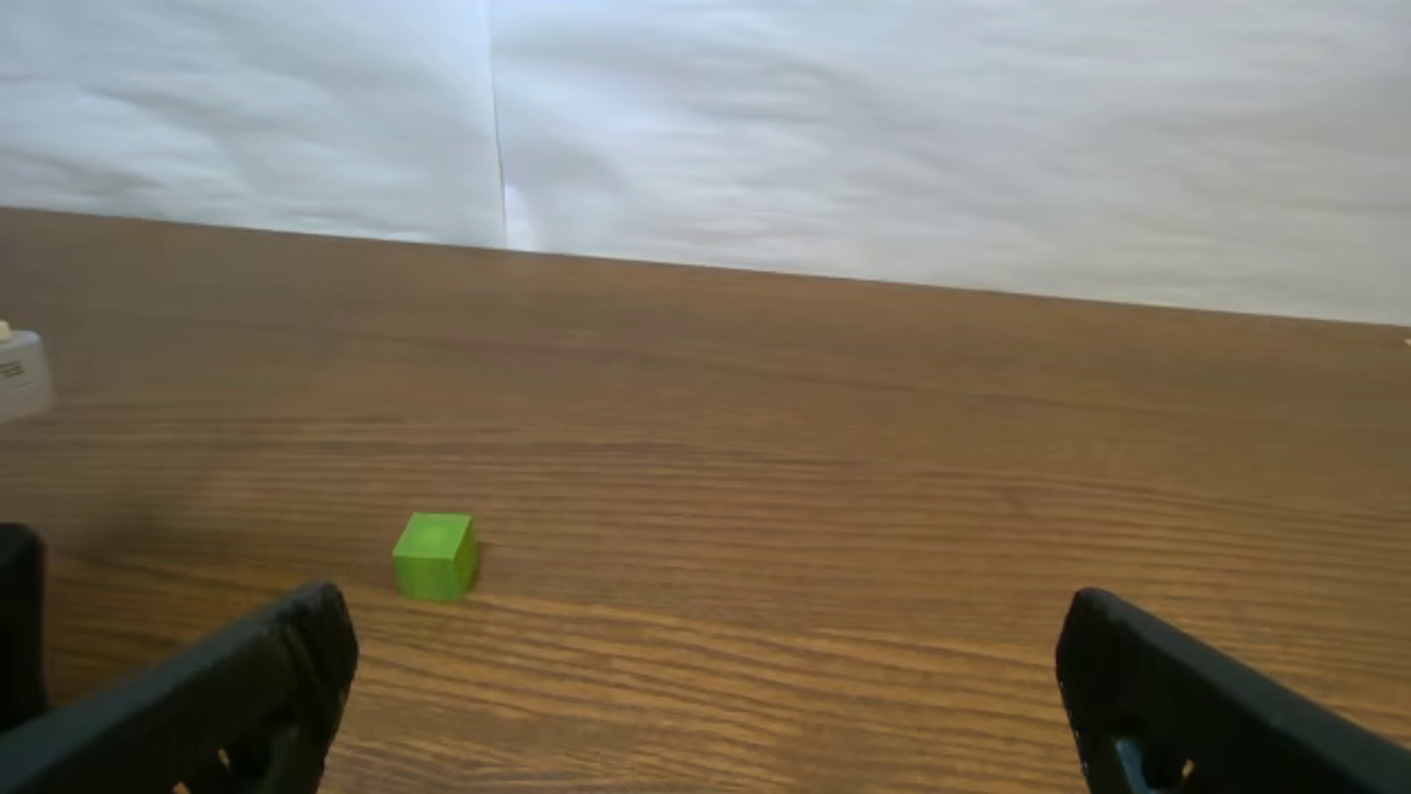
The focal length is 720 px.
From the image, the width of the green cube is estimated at 1.3 inches.
